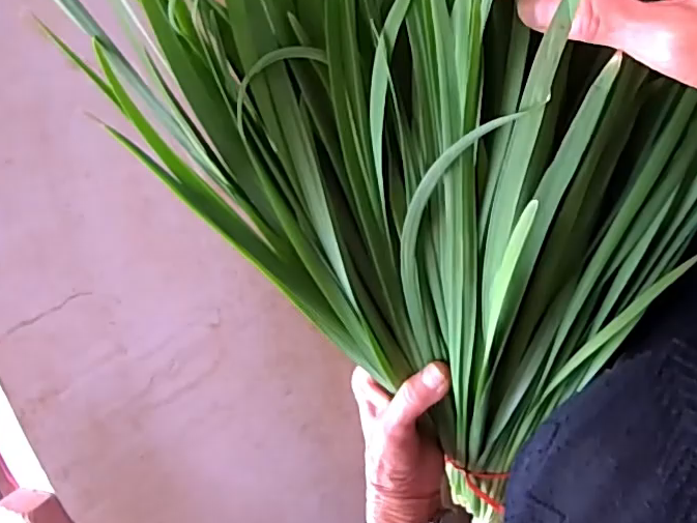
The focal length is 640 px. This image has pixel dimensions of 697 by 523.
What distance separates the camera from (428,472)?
0.415 meters

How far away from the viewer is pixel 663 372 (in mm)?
266

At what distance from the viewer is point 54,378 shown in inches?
29.47

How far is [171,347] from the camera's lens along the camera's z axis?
0.921 metres

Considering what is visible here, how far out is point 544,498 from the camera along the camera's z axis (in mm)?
261

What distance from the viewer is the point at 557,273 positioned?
30.8 centimetres
